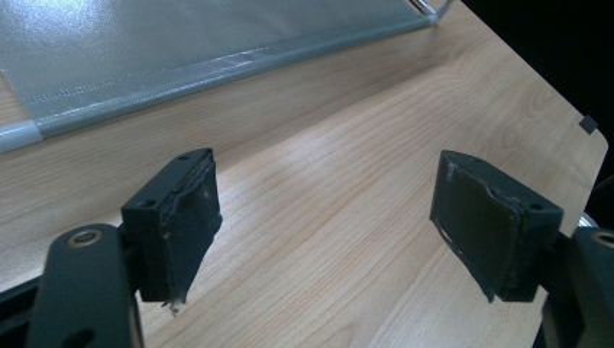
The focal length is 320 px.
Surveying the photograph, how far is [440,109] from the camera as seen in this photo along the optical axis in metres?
0.324

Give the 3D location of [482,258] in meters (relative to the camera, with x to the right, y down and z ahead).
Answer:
(0.046, 0.022, 0.082)

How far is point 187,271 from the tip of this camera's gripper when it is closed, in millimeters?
54

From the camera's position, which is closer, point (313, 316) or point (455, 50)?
point (313, 316)

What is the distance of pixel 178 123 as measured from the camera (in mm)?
200

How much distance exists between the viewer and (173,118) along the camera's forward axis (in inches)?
7.91

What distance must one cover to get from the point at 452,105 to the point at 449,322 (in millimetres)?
227

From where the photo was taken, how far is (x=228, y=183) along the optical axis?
193mm

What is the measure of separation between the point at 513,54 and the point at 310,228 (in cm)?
47.6

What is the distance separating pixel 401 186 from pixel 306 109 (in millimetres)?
97

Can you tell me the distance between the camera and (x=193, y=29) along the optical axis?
0.244m

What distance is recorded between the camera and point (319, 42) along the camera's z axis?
0.978ft

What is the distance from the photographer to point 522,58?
1.591 feet

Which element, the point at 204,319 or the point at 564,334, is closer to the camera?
the point at 564,334

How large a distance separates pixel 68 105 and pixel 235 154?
0.097 meters

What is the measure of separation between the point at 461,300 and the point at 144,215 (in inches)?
8.59

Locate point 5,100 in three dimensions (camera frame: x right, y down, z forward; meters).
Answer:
(-0.161, -0.039, 0.167)

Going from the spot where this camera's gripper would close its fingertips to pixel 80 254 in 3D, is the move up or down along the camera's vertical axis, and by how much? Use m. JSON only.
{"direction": "down", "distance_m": 0.021}

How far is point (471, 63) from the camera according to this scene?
0.408m

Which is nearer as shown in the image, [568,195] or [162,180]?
[162,180]

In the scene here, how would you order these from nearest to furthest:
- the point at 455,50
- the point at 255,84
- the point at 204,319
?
the point at 204,319 < the point at 255,84 < the point at 455,50

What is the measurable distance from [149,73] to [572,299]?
0.235 meters

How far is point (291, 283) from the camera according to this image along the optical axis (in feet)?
0.581

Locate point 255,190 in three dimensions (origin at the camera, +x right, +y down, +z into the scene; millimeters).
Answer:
(-32, 10, 198)

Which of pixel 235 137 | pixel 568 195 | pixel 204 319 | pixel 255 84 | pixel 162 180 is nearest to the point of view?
pixel 162 180

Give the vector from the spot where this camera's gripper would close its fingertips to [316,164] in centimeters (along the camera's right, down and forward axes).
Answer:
(0.2, -0.2, 11.8)

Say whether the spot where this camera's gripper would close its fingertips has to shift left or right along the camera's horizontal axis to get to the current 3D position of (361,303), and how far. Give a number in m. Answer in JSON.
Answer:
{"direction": "right", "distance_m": 0.028}
